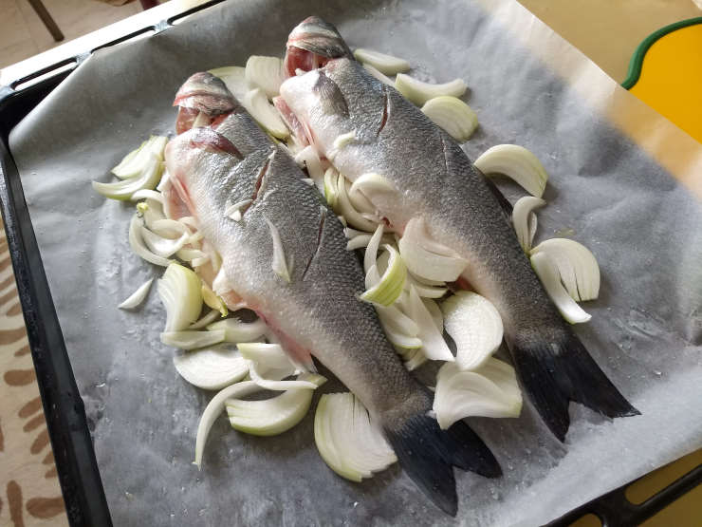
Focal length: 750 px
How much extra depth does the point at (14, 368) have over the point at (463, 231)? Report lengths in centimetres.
16.5 centimetres
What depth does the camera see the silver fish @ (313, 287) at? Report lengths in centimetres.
47.8 centimetres
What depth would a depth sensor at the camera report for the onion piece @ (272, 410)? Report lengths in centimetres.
46.9 centimetres
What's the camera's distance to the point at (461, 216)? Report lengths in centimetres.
50.9 centimetres
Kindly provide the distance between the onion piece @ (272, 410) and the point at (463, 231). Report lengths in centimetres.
17.2 centimetres
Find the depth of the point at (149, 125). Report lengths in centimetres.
63.1 centimetres
